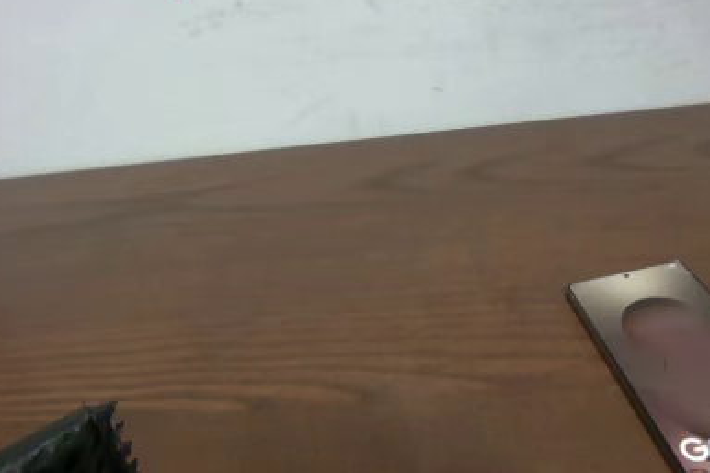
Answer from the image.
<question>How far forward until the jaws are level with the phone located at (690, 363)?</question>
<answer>6.8 inches</answer>
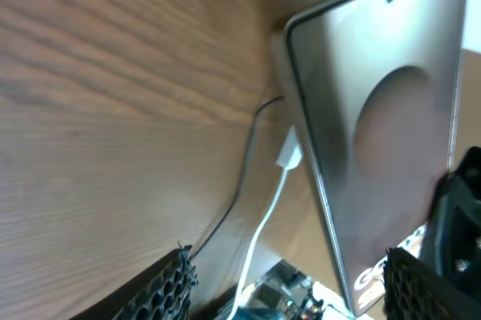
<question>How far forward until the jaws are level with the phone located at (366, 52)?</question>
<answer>0.9 inches</answer>
